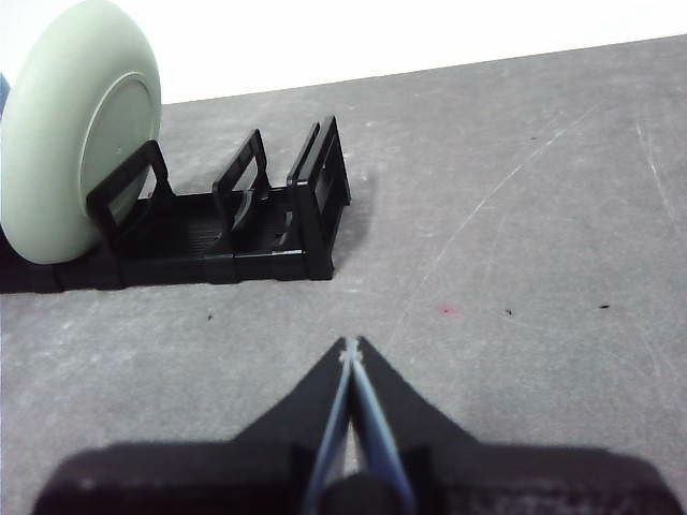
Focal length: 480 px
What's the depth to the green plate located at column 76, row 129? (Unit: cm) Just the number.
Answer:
30.1
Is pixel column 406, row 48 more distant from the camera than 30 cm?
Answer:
yes
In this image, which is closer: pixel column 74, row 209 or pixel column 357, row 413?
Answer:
pixel column 357, row 413
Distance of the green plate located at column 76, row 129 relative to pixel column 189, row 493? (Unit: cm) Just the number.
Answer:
31.0
